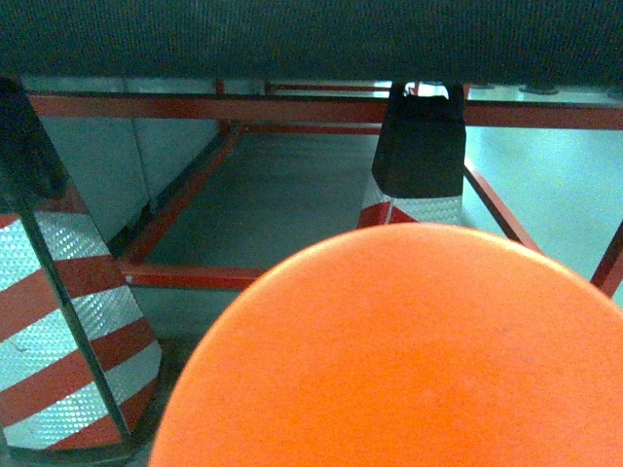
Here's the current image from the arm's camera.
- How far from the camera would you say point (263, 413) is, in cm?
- approx. 6 cm
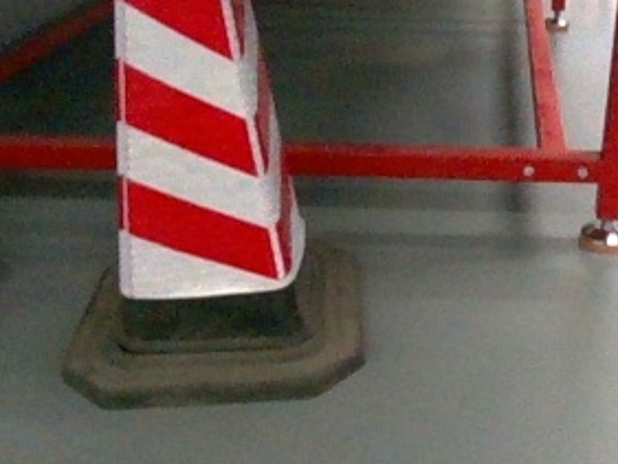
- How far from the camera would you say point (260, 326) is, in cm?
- approx. 109 cm
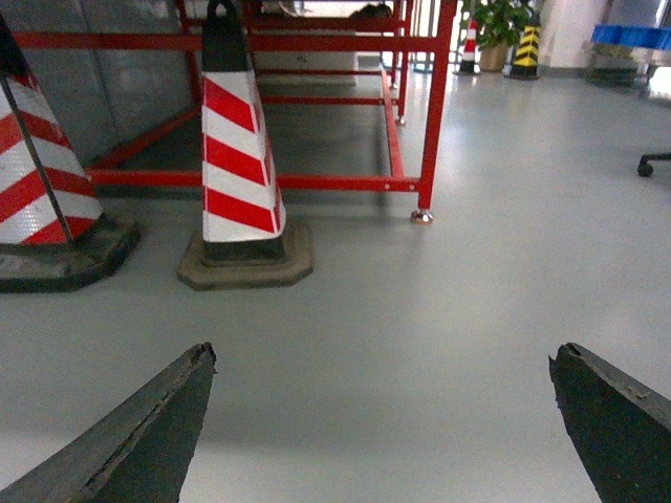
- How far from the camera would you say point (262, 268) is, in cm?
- approx. 112 cm
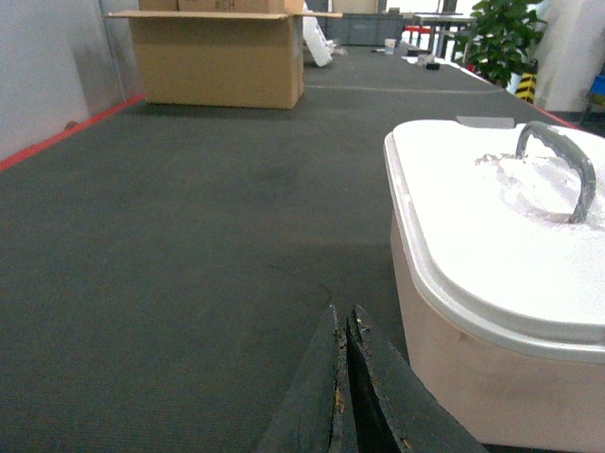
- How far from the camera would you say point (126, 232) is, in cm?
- approx. 53 cm
